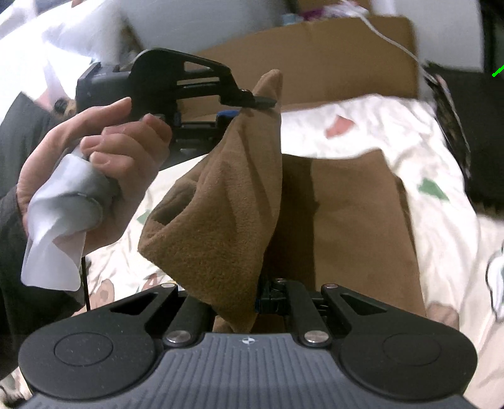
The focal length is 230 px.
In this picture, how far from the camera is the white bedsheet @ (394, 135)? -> Close to 13 inches.
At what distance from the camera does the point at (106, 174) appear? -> It's about 5 inches away.
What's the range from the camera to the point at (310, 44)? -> Its depth is about 16 inches.
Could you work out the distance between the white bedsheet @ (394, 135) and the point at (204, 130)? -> Around 13 inches.
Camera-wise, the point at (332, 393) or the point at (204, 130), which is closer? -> The nearer one is the point at (332, 393).
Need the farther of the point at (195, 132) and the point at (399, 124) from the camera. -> The point at (399, 124) is the farther one.
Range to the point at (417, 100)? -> Close to 15 inches.
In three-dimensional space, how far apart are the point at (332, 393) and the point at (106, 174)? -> It's about 6 inches.
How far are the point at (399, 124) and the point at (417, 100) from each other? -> It comes to 5 inches.
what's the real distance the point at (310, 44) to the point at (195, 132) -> I'd say 17 inches.
